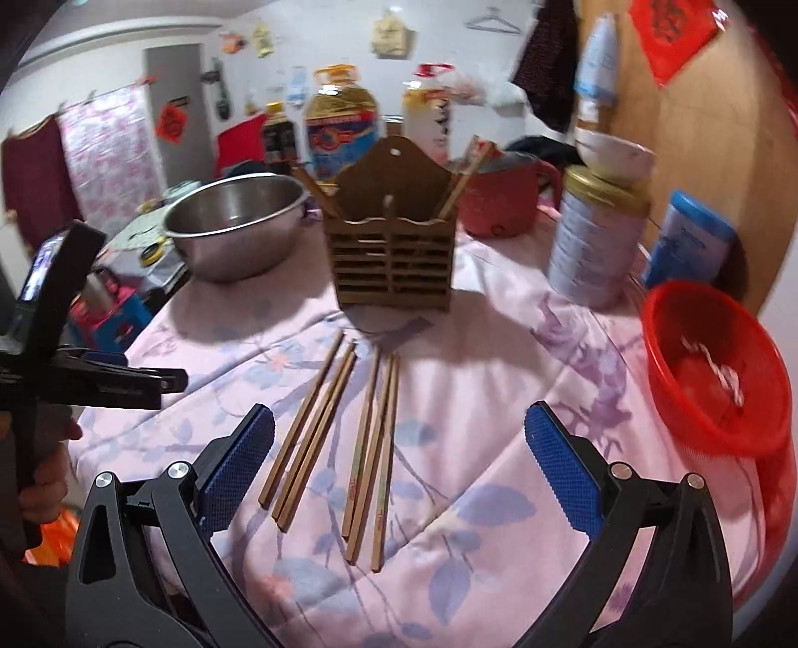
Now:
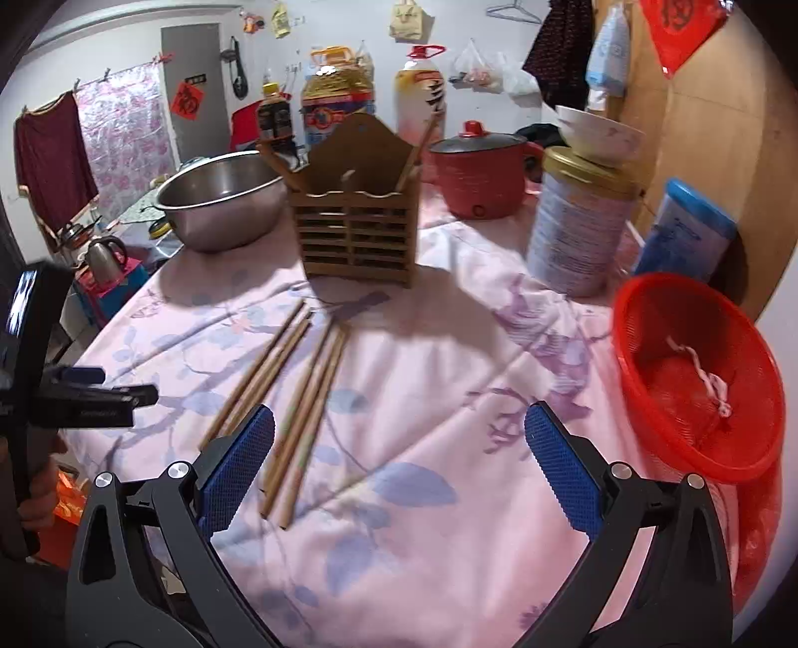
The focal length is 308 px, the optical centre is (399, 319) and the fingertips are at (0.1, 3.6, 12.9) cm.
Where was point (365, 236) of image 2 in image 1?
[405, 263]
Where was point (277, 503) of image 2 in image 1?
[362, 547]
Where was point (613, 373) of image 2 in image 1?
[643, 377]
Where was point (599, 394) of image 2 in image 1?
[637, 397]
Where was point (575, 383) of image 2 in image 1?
[614, 390]
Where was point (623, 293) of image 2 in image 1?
[649, 303]
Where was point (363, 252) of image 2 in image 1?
[403, 280]
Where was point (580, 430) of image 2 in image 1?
[625, 432]
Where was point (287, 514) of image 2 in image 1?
[378, 555]
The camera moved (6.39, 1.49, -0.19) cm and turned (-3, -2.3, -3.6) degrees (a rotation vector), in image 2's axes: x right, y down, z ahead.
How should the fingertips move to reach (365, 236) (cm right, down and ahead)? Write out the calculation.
Match in image 1: (405, 263)
Lens distortion: small
Without the rotation = (405, 263) rotated by (3, 2.3, 3.6) degrees = (422, 247)
Disparity in x = 422 − 365 = 57 px
Pixels from centre = 422 − 399 = 23 px
Depth = (focal length × move right − pixels from centre × move ahead) ÷ disparity = (308 × 6.39 − 23 × (-0.19)) ÷ 57 = (1968.12 − (-4.37)) ÷ 57 = 1972.49 ÷ 57 = 34.6 cm
Right of the camera ≈ -3.9 cm
Down from the camera ≈ -9.6 cm
Offset = (right, down, depth) − fingertips = (-3.9, -9.6, 34.6) − (0.1, 3.6, 12.9) = (-4.0, -13.2, 21.7) cm
Is that point where the fingertips would close? no
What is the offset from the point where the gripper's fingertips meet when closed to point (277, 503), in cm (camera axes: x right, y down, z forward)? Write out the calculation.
Match in image 1: (362, 547)
Lens distortion: too large to triangulate
Depth by eye ≈ 19.0 cm
Right of the camera ≈ -9.4 cm
Down from the camera ≈ 14.0 cm
Offset = (right, down, depth) − fingertips = (-9.4, 14.0, 19.0) − (0.1, 3.6, 12.9) = (-9.5, 10.4, 6.1) cm
Is that point where the fingertips would close? no
